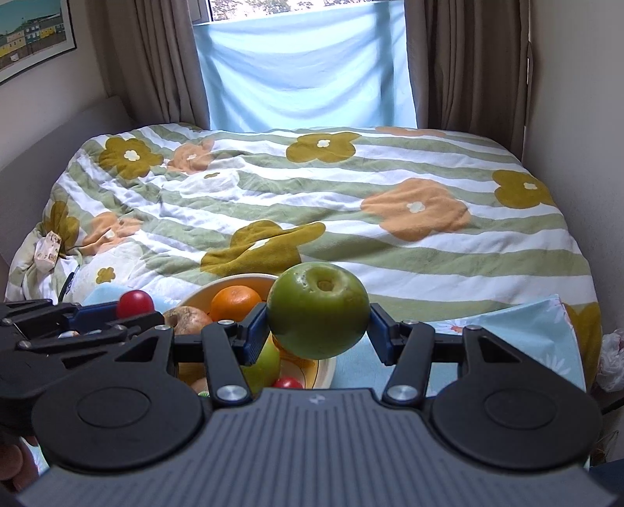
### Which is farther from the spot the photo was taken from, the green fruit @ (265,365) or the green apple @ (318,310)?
Farther: the green fruit

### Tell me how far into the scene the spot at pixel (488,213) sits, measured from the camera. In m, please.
The depth is 0.680 m.

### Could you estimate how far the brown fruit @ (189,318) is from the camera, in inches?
I'd say 10.1 in.

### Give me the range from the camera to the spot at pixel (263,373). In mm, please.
About 229 mm from the camera.

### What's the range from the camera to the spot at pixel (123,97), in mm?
It's 1290 mm away.

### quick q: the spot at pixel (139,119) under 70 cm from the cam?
no

